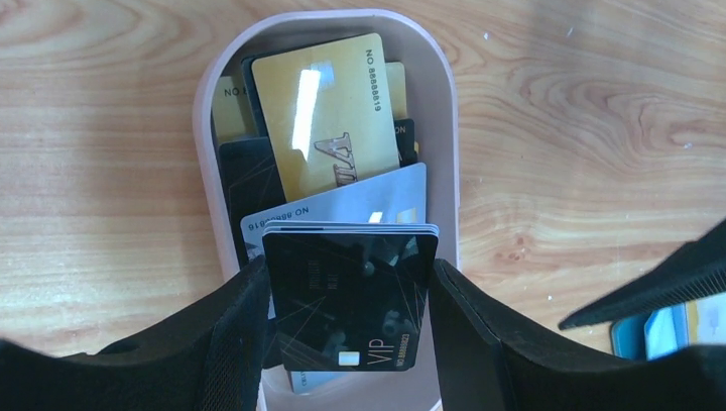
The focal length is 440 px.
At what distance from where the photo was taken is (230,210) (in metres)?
0.167

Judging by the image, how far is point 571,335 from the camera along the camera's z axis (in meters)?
0.328

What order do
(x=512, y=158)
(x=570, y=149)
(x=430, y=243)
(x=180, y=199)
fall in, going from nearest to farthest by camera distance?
(x=430, y=243) < (x=180, y=199) < (x=512, y=158) < (x=570, y=149)

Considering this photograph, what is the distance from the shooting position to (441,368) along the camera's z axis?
0.113 metres

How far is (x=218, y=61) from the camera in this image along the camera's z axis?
0.447 feet

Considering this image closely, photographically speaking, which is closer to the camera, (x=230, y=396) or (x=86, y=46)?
(x=230, y=396)

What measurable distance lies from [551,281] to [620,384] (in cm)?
28.3

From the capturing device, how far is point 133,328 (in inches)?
7.27

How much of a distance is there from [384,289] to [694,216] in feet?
1.168

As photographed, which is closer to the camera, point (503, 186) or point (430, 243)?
point (430, 243)

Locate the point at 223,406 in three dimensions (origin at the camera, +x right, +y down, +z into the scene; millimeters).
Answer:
(-24, 35, 75)

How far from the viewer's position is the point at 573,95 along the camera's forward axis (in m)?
0.272

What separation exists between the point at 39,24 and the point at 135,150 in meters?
0.052

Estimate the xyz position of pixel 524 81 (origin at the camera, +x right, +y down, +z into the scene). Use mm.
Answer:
(93, -71, 251)

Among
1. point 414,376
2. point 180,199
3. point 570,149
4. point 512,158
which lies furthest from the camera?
point 570,149

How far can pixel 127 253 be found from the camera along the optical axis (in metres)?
0.177

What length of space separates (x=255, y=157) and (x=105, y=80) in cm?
6.2

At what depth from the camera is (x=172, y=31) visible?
0.166 m

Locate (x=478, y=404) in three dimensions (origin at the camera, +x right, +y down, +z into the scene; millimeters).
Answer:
(21, 36, 79)

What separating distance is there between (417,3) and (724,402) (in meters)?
0.211

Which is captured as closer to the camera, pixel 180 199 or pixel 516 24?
pixel 180 199

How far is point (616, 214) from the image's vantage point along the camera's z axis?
320 millimetres

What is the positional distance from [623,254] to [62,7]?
1.226ft
